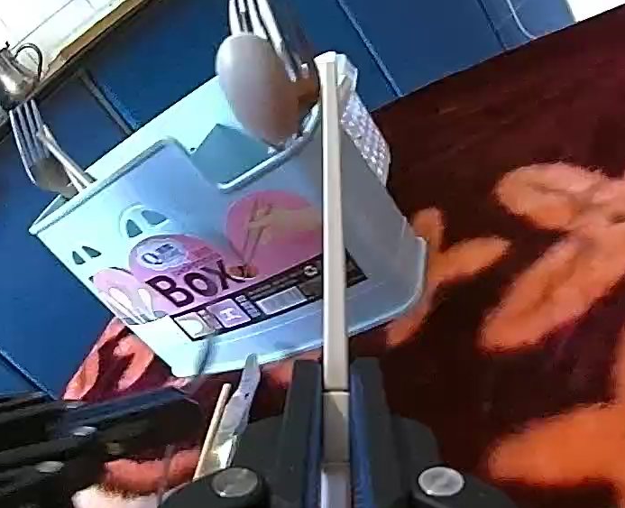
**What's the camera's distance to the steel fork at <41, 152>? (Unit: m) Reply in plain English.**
In camera coordinates, the steel fork at <41, 152> has a depth of 0.34 m.

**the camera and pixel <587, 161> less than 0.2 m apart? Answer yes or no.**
no

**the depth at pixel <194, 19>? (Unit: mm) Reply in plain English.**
From the viewpoint of this photo, pixel <194, 19> is 829 mm away.

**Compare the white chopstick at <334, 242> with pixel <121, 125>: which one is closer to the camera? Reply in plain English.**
Of pixel <121, 125> and the white chopstick at <334, 242>, the one nearer the lens is the white chopstick at <334, 242>.

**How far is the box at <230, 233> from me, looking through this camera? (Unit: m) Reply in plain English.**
Relative to the camera, the box at <230, 233> sits at a depth of 0.27 m.

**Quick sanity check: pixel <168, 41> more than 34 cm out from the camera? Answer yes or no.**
yes

